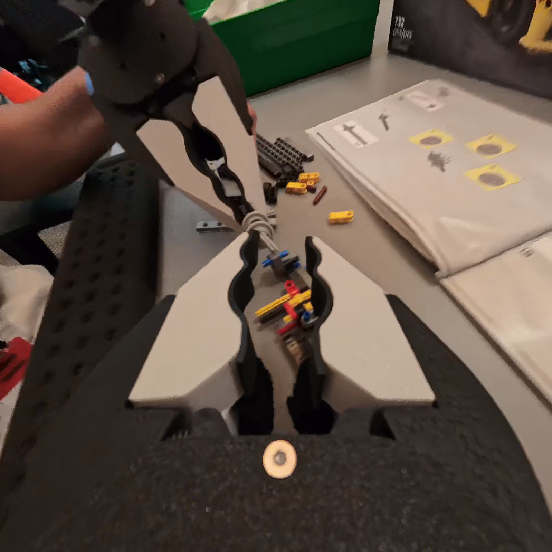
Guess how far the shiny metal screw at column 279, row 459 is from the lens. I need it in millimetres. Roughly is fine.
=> 54
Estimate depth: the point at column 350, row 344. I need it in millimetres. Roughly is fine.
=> 76
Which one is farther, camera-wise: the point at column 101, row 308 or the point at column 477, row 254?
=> point at column 101, row 308
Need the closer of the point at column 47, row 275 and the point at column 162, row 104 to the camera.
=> point at column 162, row 104
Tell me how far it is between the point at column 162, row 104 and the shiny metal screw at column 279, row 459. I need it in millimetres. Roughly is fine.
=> 211
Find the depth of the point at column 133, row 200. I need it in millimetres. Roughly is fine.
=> 319
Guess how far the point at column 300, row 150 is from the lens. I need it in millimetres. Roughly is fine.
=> 332
